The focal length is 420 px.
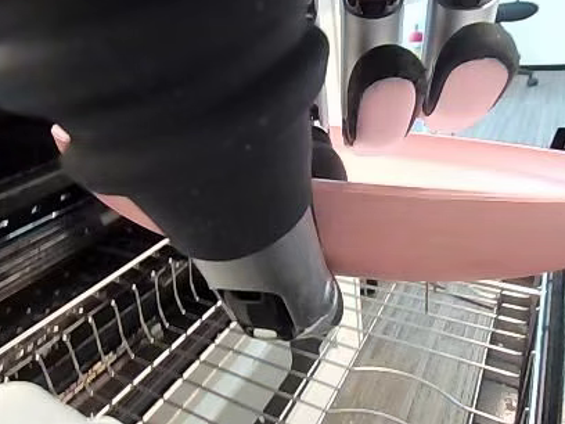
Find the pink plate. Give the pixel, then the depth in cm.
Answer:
(506, 215), 9.9 cm

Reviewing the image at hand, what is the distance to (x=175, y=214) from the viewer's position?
7.7cm

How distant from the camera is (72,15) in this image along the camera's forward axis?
0.152ft

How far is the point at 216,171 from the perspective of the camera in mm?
66

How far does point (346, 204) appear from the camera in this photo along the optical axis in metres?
0.102

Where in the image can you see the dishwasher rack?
[406, 413]

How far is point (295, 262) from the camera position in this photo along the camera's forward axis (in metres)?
0.097

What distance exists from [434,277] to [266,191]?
7.1 centimetres

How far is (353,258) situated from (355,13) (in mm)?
69

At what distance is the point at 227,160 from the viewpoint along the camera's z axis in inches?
2.56

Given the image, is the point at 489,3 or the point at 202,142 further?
the point at 489,3

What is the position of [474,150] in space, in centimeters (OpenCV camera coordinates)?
(11.3, -3.6, 24.6)

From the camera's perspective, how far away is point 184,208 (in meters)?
0.075

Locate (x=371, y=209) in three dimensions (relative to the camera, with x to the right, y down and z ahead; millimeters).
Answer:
(22, 0, 102)

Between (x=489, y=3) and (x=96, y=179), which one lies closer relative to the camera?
(x=96, y=179)

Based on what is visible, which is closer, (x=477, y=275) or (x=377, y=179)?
(x=477, y=275)

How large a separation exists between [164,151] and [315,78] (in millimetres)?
26

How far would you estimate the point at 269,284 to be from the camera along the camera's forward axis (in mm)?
99

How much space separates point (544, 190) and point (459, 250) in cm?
14.2
